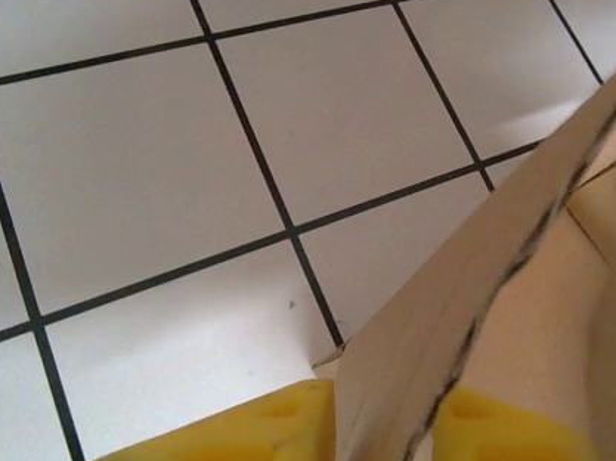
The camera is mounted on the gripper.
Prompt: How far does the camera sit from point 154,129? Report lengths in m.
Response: 0.252

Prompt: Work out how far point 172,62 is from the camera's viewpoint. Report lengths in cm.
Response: 26.3

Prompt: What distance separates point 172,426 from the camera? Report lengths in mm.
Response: 219

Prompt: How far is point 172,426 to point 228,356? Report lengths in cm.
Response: 3.1

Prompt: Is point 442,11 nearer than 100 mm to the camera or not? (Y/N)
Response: N.

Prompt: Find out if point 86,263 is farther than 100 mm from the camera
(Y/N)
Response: Y.

